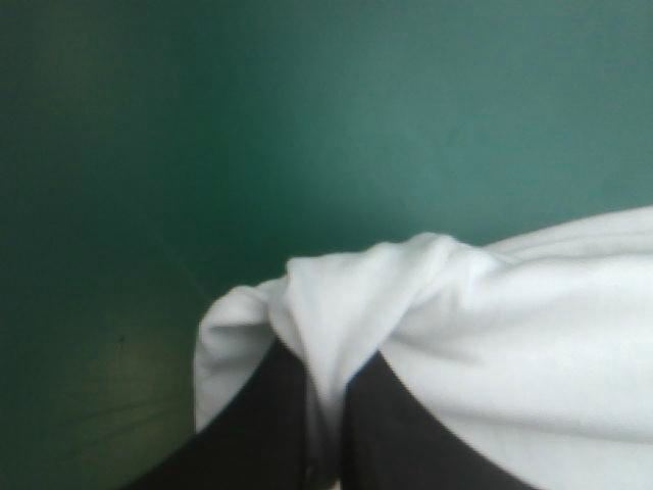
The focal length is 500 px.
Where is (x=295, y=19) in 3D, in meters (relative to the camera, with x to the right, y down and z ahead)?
(-0.010, -0.076, 0.192)

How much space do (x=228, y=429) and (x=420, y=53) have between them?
6.12 inches

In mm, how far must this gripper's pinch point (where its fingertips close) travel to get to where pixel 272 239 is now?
77

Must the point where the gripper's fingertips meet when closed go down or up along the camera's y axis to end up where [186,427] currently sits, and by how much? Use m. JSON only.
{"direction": "down", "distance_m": 0.046}

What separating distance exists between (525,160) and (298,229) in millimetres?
86

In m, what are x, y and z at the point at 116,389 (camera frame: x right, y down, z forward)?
(-0.078, 0.064, 0.193)

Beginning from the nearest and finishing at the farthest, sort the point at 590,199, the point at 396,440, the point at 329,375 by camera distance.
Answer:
the point at 396,440
the point at 329,375
the point at 590,199

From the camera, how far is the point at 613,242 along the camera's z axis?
6.50 inches

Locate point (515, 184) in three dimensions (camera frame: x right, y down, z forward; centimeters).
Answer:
(7.0, -1.3, 18.3)

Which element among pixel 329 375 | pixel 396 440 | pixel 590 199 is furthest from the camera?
pixel 590 199

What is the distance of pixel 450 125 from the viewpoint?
0.19m

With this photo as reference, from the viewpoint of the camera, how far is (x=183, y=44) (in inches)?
7.69

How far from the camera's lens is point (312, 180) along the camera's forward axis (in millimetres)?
189

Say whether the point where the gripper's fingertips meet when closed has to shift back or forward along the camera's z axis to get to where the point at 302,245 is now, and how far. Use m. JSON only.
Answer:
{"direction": "forward", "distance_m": 0.069}

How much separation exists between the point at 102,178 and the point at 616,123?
19.1cm

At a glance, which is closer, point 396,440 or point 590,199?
point 396,440

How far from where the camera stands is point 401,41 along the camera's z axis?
0.618 ft

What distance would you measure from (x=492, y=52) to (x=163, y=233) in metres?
0.14

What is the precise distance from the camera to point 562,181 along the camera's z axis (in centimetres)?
18.2

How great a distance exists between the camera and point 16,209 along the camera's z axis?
0.651 feet

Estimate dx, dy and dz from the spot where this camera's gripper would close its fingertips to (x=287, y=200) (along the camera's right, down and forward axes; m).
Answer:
(-0.015, -0.039, 0.070)

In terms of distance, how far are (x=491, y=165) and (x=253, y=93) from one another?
0.304 ft

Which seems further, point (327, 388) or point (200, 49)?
point (200, 49)

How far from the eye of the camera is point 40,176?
7.81 inches

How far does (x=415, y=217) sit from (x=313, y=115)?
5.4cm

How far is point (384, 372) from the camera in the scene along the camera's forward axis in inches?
3.54

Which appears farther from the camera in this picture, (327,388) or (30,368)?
(30,368)
